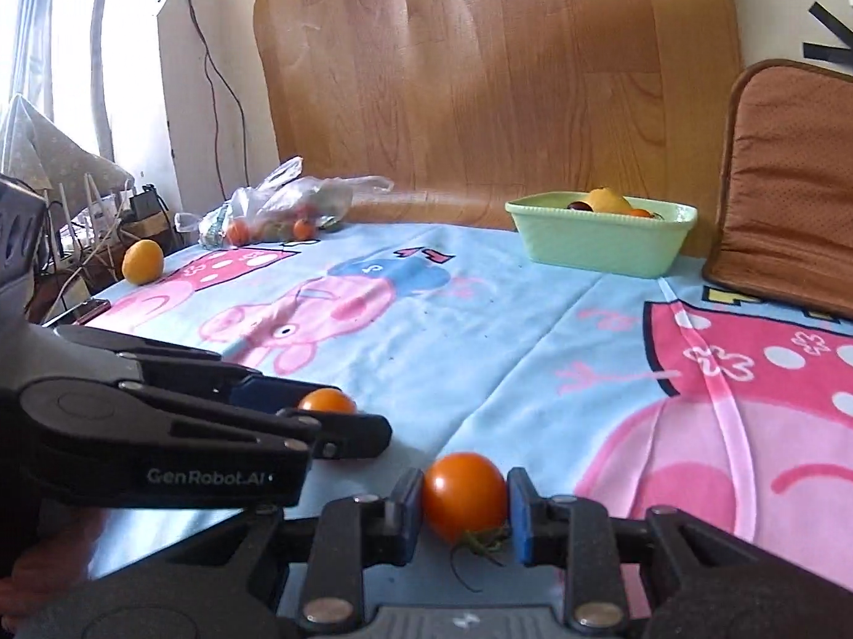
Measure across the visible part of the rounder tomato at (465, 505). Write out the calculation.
Real span ≈ 2.5 cm
Opposite edges: (458, 452), (469, 536)
Span in the image = √((469 − 458)² + (536 − 452)²) = 85 px
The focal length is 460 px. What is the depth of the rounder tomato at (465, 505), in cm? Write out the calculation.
Distance = focal length × real span ÷ span in the image = 460 × 2.5 ÷ 85 = 13.5 cm
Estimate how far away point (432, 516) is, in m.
0.131
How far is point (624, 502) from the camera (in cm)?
15.5
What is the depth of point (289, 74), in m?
0.632
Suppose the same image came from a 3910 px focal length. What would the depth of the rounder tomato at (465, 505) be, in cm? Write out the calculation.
Distance = focal length × real span ÷ span in the image = 3910 × 2.5 ÷ 85 = 115.0 cm
